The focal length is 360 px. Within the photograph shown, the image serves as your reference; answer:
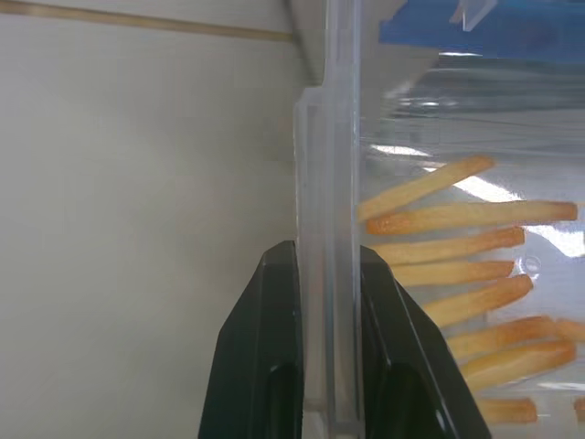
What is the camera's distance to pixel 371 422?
65mm

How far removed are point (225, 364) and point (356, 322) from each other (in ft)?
0.087

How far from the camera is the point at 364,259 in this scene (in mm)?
78

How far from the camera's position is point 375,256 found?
7.9cm

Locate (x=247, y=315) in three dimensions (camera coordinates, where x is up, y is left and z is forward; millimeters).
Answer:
(-18, 8, 67)

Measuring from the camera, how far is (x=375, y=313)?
0.067m

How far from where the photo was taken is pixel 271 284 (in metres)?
0.071

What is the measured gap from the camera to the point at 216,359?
62 millimetres

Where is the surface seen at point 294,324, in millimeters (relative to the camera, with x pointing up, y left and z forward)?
(-18, 0, 63)

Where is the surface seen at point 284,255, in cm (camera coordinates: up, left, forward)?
(-0.8, 0.2, 7.8)

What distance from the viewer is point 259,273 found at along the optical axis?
2.95 inches

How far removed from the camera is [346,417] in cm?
7.0

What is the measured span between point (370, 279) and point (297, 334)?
2.0 cm

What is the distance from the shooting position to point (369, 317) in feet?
0.221
